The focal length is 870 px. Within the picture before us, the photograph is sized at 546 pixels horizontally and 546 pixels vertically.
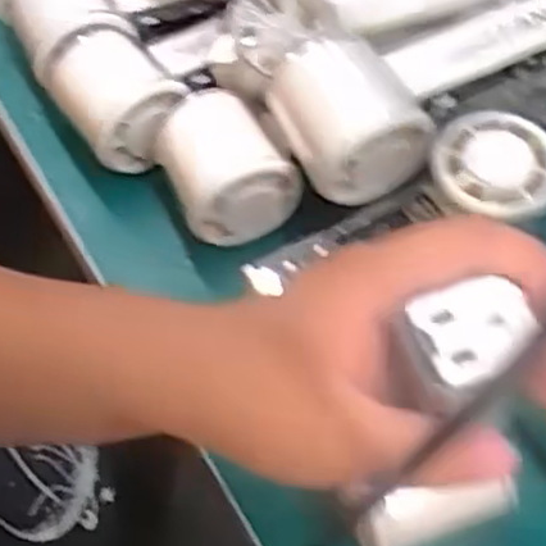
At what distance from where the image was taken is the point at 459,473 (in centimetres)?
26.1

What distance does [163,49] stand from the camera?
45.7cm

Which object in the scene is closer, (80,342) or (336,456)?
(336,456)

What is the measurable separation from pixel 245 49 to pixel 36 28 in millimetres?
134

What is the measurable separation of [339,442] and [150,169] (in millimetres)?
233

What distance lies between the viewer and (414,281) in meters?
0.258

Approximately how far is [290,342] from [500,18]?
23.2 centimetres

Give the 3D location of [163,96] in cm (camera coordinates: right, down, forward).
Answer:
(-5.5, -8.8, 42.6)

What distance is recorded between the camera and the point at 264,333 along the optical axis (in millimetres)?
268

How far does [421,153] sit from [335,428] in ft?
0.580

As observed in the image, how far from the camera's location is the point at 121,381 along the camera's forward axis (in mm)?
294

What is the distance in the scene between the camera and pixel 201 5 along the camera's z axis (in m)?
0.495

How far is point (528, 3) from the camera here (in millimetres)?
412

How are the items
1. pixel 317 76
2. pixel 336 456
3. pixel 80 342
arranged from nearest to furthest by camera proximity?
pixel 336 456, pixel 80 342, pixel 317 76

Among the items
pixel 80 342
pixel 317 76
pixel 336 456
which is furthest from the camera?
pixel 317 76

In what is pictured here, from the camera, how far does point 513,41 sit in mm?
400

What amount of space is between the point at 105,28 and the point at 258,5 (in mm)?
90

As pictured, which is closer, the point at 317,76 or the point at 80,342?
the point at 80,342

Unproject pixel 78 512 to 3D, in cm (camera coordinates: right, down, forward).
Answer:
(-12.2, 14.8, 55.7)

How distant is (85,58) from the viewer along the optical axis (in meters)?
0.439

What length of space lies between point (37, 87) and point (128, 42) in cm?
6.8

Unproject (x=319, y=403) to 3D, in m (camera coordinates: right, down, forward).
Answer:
(0.013, 0.037, 0.260)
